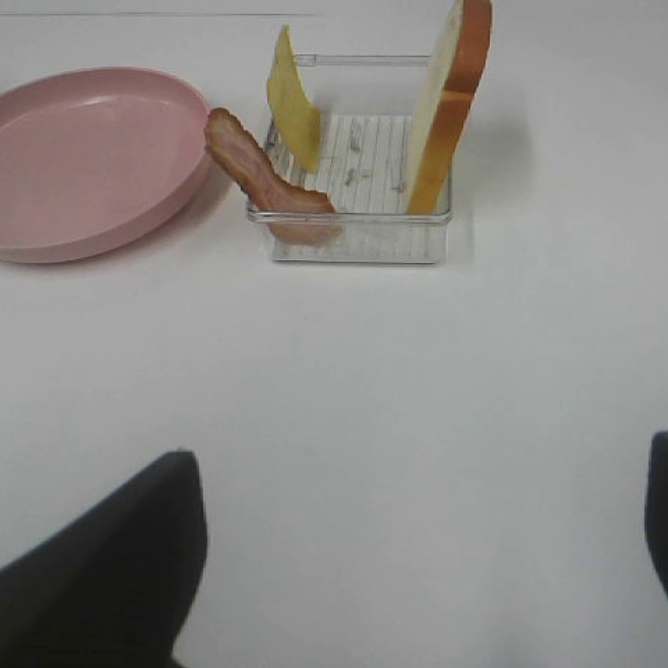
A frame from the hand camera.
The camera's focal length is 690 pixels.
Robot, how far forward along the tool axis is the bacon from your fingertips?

about 342 mm

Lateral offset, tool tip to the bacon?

left 103 mm

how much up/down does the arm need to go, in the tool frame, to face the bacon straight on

up 8 mm

